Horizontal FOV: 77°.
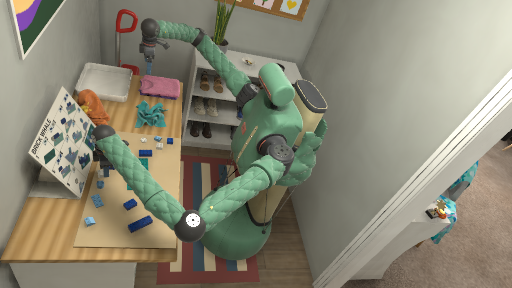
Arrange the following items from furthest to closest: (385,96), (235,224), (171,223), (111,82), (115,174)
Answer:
(235,224) → (111,82) → (385,96) → (115,174) → (171,223)

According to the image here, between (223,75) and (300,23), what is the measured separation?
1023mm

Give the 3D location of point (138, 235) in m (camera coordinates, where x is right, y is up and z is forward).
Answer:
(-0.480, -0.374, 1.307)

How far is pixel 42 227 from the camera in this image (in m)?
1.231

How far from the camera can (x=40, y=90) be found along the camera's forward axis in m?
1.332

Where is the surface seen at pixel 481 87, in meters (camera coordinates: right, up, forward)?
(0.854, 0.214, 1.211)

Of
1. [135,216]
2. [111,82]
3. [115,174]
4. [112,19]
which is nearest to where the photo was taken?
[135,216]

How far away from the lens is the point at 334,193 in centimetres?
210.1

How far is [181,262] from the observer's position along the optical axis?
206.4 cm

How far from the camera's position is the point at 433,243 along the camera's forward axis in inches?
111.49

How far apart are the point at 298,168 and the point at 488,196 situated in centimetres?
308.7

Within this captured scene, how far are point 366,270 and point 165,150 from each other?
5.318 ft

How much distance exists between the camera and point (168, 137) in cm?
175.5

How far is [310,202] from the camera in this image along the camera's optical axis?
2.401 metres

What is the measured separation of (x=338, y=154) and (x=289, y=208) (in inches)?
30.09

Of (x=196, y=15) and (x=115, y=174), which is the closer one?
(x=115, y=174)

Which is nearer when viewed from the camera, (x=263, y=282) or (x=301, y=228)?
(x=263, y=282)

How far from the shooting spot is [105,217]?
52.05 inches

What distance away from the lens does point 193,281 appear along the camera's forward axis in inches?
78.71

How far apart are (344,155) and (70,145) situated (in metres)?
1.516

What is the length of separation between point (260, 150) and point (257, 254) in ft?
3.307

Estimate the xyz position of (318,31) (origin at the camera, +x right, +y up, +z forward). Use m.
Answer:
(0.503, 0.905, 2.573)

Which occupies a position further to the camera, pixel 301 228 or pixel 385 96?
pixel 301 228
